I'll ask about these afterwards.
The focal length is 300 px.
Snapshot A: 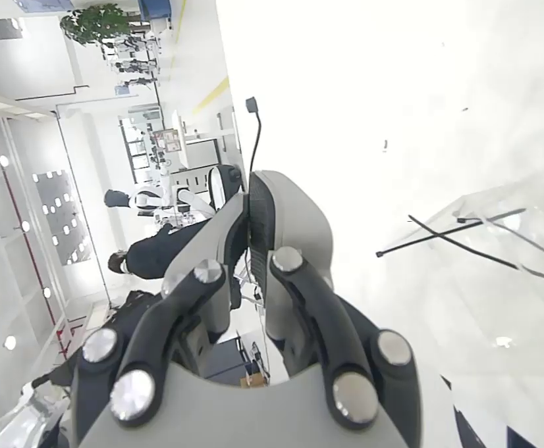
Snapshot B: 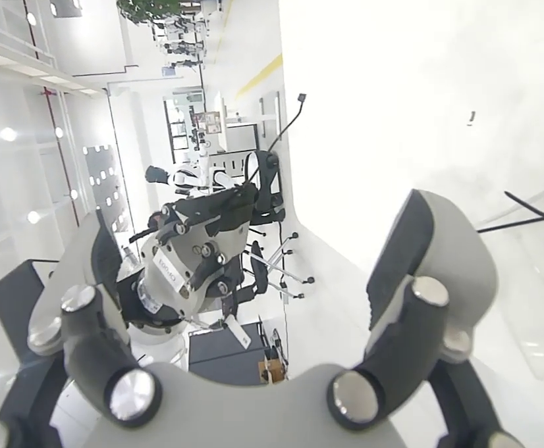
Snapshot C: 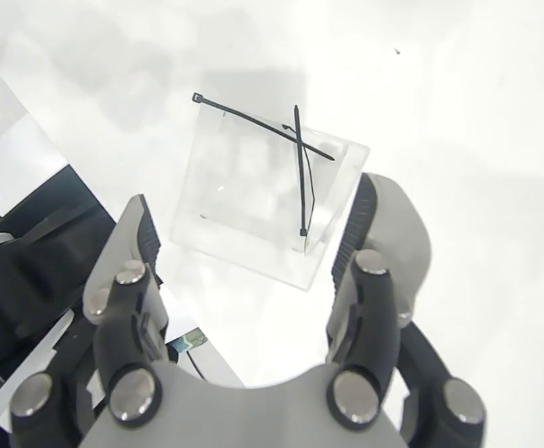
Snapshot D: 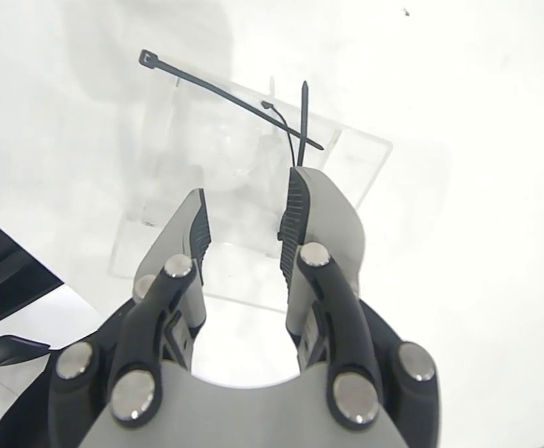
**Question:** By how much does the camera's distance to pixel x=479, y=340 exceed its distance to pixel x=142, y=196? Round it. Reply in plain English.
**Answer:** The depth of pixel x=479, y=340 exceeds that of pixel x=142, y=196 by 0.10 m.

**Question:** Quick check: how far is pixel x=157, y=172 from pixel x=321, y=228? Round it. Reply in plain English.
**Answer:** Measured in 3D, the distance from pixel x=157, y=172 to pixel x=321, y=228 is 0.10 m.

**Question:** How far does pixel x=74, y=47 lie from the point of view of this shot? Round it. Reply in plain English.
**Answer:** The distance from the camera to pixel x=74, y=47 is 0.11 m.

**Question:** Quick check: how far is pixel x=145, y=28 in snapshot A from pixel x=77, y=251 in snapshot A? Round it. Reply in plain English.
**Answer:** As the crow flies, pixel x=145, y=28 in snapshot A to pixel x=77, y=251 in snapshot A is 4.63 m.

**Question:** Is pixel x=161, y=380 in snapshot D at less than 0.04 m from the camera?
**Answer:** No.

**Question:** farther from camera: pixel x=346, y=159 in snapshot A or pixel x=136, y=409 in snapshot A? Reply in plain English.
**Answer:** For pixel x=346, y=159 in snapshot A versus pixel x=136, y=409 in snapshot A, the deeper object is pixel x=346, y=159 in snapshot A.

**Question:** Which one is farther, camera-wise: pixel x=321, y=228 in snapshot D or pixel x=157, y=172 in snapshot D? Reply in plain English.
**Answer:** Of pixel x=321, y=228 in snapshot D and pixel x=157, y=172 in snapshot D, the one sitting further away is pixel x=157, y=172 in snapshot D.

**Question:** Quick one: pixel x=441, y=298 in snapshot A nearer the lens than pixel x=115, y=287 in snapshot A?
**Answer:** Yes.

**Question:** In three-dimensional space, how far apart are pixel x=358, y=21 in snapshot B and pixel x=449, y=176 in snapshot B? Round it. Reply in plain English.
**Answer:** Going straight from pixel x=358, y=21 in snapshot B to pixel x=449, y=176 in snapshot B covers 0.23 m.

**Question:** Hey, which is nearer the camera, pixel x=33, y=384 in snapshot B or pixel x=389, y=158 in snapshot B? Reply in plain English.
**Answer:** Between pixel x=33, y=384 in snapshot B and pixel x=389, y=158 in snapshot B, the one more in the foreground is pixel x=33, y=384 in snapshot B.

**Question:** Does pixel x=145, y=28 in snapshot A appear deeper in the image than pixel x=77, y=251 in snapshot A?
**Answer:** No.

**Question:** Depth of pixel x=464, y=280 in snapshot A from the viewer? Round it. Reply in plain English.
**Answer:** The range from the camera to pixel x=464, y=280 in snapshot A is 0.24 m.

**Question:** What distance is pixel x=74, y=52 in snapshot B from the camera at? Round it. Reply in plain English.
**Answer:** The camera is separated from pixel x=74, y=52 in snapshot B by 5.35 m.

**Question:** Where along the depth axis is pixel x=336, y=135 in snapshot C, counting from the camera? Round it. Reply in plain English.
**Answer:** In camera coordinates, pixel x=336, y=135 in snapshot C has a depth of 0.19 m.

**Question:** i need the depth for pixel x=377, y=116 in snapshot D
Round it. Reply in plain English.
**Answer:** The distance from the camera to pixel x=377, y=116 in snapshot D comes out to 0.15 m.

